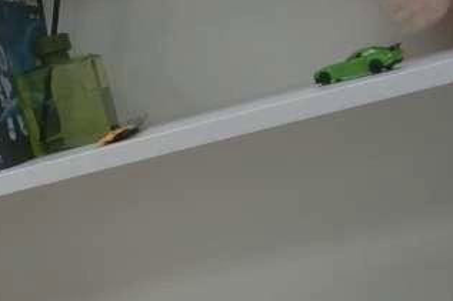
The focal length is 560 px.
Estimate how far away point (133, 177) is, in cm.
71.8
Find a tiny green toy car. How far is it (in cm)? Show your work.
Position in the image: (373, 59)
Edges: (316, 73), (402, 53)
Size in the image = sqrt((402 - 316)**2 + (73 - 53)**2) = 88 px
Real size ~ 7.7 cm
Depth = focal length * real size / size in the image = 560 * 7.7 / 88 = 49.0 cm
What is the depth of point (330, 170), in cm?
70.2
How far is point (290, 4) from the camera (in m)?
0.663
